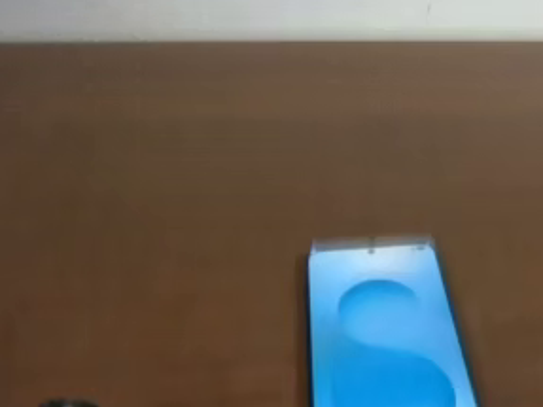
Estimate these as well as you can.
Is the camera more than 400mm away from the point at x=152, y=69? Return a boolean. true
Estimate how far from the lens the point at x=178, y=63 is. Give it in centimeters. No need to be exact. 58cm
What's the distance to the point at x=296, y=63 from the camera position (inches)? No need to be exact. 23in
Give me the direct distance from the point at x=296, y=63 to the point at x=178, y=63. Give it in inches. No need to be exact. 4in
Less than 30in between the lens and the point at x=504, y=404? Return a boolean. true
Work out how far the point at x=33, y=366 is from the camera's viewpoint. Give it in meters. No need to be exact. 0.32m
